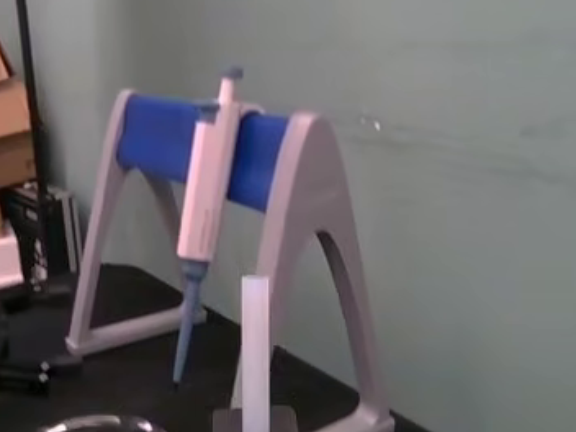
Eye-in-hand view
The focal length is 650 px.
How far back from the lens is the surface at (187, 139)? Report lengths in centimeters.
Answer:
It's roughly 54.6 cm from the lens.
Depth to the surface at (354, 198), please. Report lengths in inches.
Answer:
I'd say 37.1 in.
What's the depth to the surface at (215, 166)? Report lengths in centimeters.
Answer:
Close to 47.1 cm.
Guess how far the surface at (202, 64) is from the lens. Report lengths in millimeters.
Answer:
The camera is 1167 mm from the surface at (202, 64).
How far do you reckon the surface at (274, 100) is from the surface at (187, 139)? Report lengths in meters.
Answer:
I get 0.503 m.
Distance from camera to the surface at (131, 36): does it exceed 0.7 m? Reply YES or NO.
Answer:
YES
